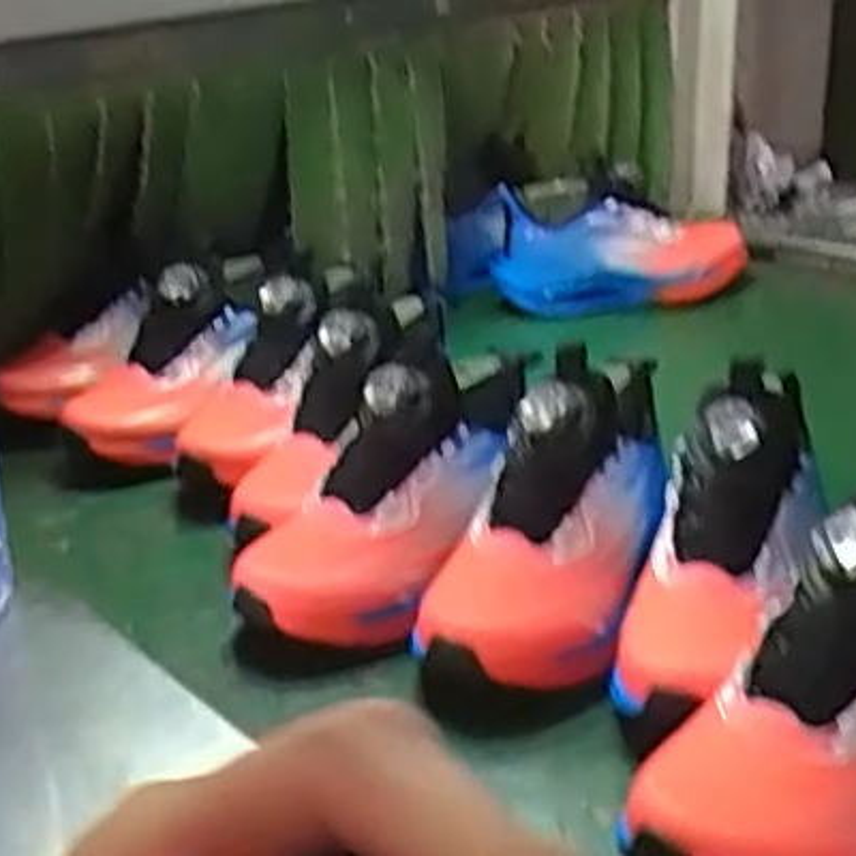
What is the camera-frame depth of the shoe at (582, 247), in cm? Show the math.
Edge pixels: (447, 258), (744, 237)
True size parallel to the image plane ≈ 27.3 cm
Size in the image = sqrt((744 - 447)^2 + (258 - 237)^2) = 298 px
Focal length ≈ 1200 px
Depth = focal length * true size / size in the image = 1200 * 27.3 / 298 = 109.9 cm
